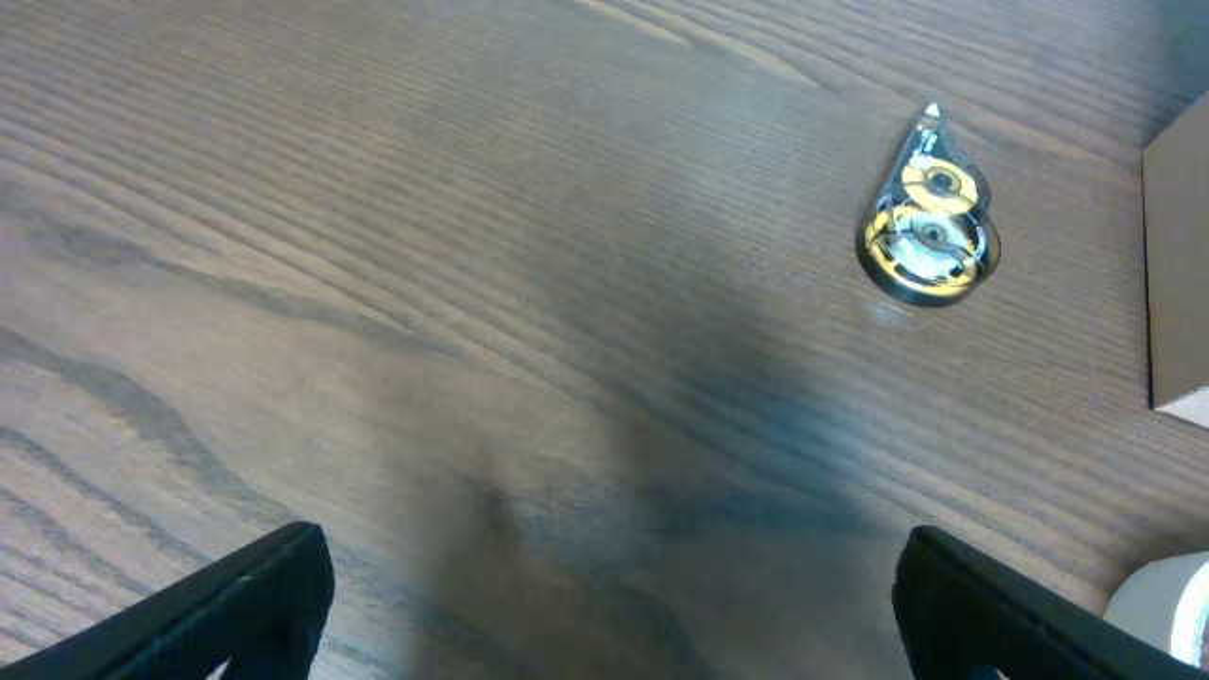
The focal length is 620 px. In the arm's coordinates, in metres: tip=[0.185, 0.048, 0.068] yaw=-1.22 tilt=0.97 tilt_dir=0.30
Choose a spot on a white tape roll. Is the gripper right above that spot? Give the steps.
White tape roll: at (1157, 611)
Going straight down, the gripper lands at: (583, 610)
Gap right in the picture ≈ 0.145 m
Gap up in the picture ≈ -0.001 m
Picture right, in the arm's axes = (cos(yaw), sin(yaw)) = (cos(-1.22), sin(-1.22)) = (0.344, -0.939)
Picture up, in the arm's axes = (-sin(yaw), cos(yaw)) = (0.939, 0.344)
Move = gap right · picture right + gap up · picture up = 0.145 · (0.344, -0.939) + (-0.001) · (0.939, 0.344) = (0.049, -0.136) m
Goal = tip + move = (0.185, 0.048) + (0.049, -0.136) = (0.234, -0.088) m
Distance to move = √(0.049² + (-0.136)²) = 0.145 m
Lined up (within 0.02 m)? 0.145 ≥ 0.02, so no
